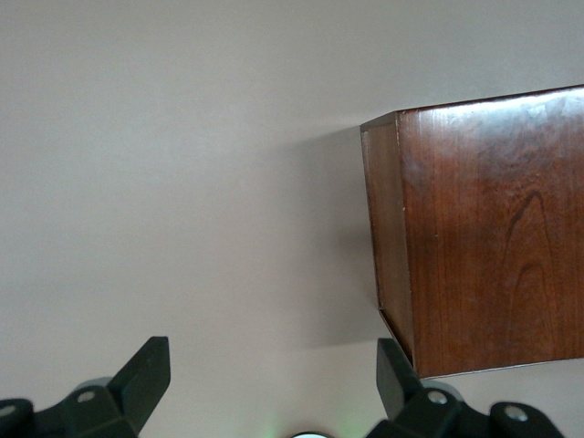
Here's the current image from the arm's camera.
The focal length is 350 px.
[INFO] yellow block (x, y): Not in frame
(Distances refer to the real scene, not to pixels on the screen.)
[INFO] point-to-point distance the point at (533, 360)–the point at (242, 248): 467 mm
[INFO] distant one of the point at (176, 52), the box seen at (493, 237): The point at (176, 52)
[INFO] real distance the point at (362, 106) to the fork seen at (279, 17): Not found
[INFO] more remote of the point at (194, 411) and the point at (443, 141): The point at (194, 411)
